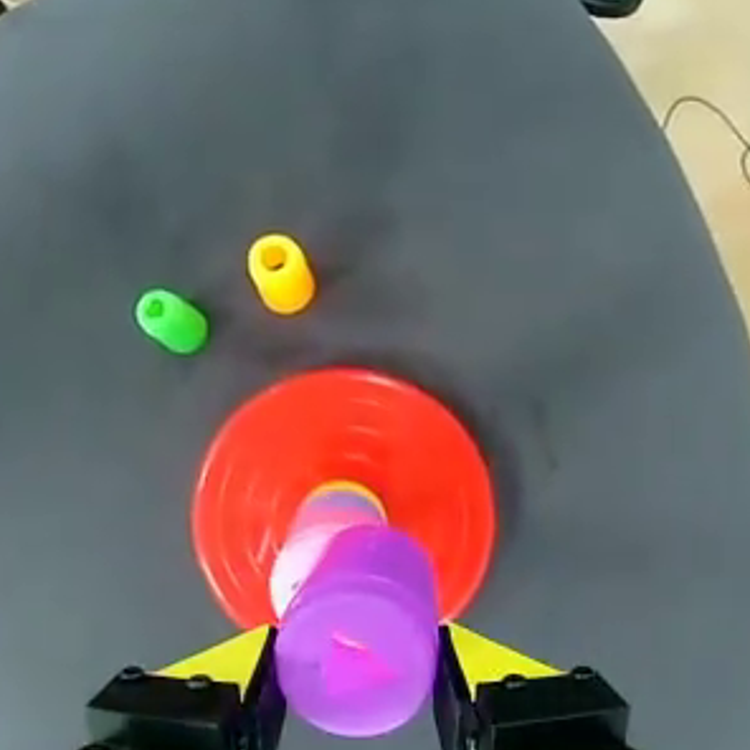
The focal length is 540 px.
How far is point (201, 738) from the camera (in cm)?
7.1
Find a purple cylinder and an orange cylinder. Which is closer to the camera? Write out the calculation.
Purple cylinder: pixel (353, 652), depth: about 9.4 cm
Orange cylinder: pixel (282, 272), depth: about 25.2 cm
Compare the depths: 9.4 < 25.2
Closer: purple cylinder
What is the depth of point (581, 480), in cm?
30.7
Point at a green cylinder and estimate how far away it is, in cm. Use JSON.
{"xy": [168, 317], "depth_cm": 25.2}
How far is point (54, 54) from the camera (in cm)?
30.6
